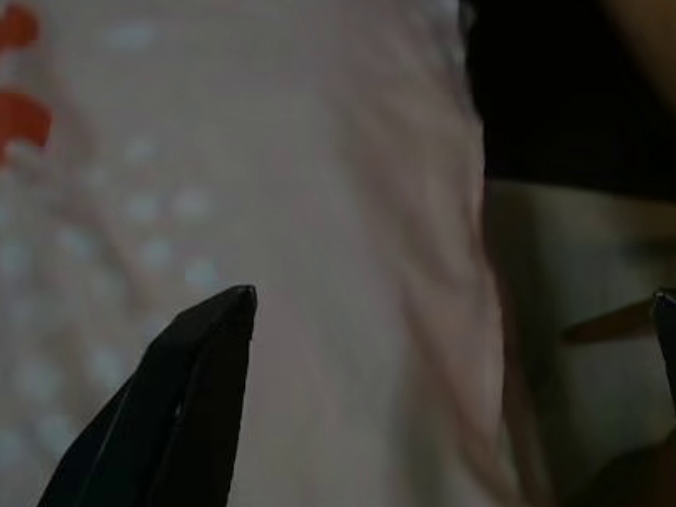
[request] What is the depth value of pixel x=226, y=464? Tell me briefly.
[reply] Measured from the camera, pixel x=226, y=464 is 3.8 in away.
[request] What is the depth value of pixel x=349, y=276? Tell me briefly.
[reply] Measured from the camera, pixel x=349, y=276 is 9.0 in away.
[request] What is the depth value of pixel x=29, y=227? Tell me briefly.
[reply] Measured from the camera, pixel x=29, y=227 is 10.0 in away.
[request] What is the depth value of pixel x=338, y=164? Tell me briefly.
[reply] Measured from the camera, pixel x=338, y=164 is 10.1 in away.
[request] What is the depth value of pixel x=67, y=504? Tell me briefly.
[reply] Measured from the camera, pixel x=67, y=504 is 2.8 in away.
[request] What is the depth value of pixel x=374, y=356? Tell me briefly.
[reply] Measured from the camera, pixel x=374, y=356 is 8.4 in away.
